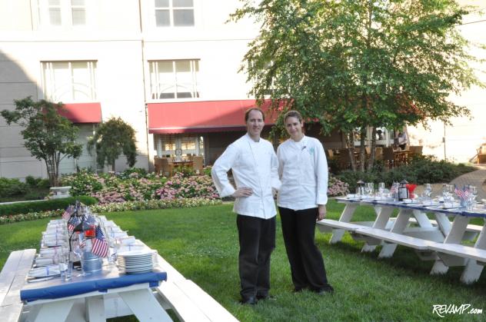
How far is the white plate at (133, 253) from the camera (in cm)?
376.0
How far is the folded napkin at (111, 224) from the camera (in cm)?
657.4
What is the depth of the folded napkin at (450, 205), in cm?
665.2
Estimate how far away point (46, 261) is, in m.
4.277
